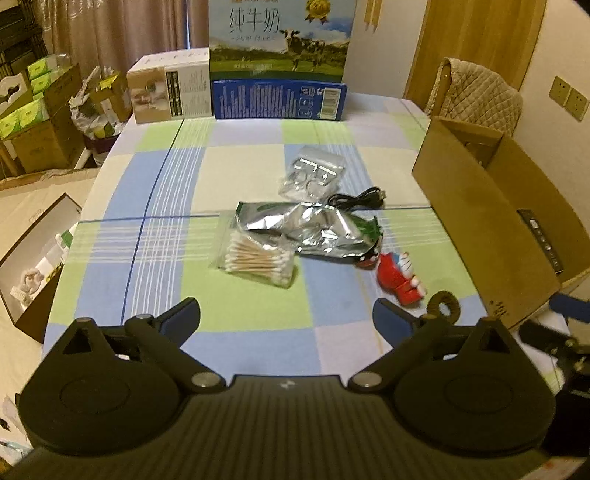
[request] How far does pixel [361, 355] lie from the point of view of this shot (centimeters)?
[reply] In this image, the depth of pixel [361, 355] is roughly 26.5 cm.
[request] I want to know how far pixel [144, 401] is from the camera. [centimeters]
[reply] Pixel [144, 401] sits 4.7 cm from the camera.
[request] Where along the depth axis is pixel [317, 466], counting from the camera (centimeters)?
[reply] Pixel [317, 466] lies at roughly 3.5 cm from the camera.
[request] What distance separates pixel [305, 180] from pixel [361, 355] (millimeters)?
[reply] The distance from pixel [305, 180] to pixel [361, 355] is 253 mm.
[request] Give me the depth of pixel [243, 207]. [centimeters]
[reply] The estimated depth of pixel [243, 207] from the camera is 36.4 cm.
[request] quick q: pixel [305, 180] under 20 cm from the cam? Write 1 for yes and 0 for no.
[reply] 0
